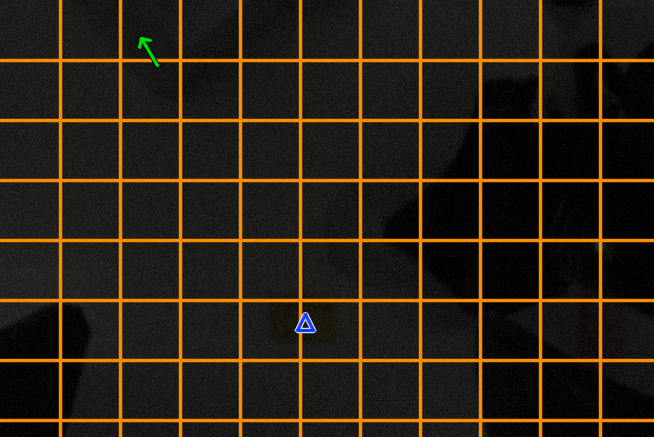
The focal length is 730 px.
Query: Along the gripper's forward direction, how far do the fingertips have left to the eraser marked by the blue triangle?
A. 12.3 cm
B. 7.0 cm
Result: A.
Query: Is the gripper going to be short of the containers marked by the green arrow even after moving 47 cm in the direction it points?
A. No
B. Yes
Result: A.
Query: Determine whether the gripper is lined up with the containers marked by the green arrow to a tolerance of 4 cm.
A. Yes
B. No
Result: B.
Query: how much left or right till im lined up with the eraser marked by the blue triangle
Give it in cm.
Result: right: 0.5 cm
